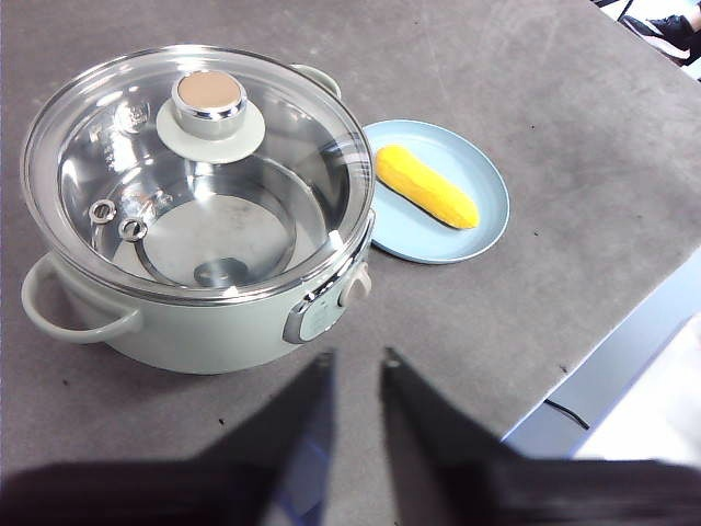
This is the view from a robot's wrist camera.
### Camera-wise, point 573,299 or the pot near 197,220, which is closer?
The pot near 197,220

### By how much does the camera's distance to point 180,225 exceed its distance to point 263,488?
0.360 m

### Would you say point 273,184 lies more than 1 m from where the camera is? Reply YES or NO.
NO

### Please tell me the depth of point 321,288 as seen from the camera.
0.348 m

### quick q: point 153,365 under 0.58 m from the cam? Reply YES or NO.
YES

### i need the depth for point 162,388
0.405 m

